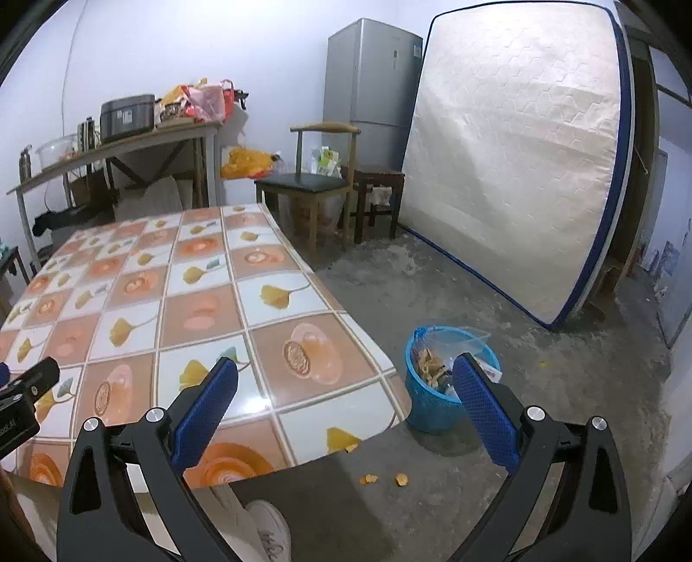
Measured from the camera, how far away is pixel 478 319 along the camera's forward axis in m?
1.051

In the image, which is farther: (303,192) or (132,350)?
(303,192)

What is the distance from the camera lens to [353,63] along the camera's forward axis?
1.416 metres

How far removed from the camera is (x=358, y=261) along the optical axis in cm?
141.1

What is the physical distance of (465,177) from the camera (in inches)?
52.39

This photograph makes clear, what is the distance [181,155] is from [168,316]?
1809 millimetres

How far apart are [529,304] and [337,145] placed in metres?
1.736

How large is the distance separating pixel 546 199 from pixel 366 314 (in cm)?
100.2

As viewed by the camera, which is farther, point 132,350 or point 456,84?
point 456,84

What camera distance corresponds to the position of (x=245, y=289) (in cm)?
31.0

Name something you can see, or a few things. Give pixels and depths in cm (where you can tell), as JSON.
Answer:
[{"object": "concrete floor", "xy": [541, 389], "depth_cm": 70.8}, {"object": "blue plastic mesh bin", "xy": [422, 404]}]

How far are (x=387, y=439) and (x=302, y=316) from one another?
509 millimetres

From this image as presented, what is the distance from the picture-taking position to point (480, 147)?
1.195 meters

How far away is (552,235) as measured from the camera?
925 millimetres

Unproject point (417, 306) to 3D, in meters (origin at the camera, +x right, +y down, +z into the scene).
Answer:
(0.318, 0.091, 1.107)

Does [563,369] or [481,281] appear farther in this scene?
[481,281]

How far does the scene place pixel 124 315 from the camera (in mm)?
244

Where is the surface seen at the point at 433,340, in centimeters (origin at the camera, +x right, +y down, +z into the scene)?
(21.3, 13.0, 59.3)
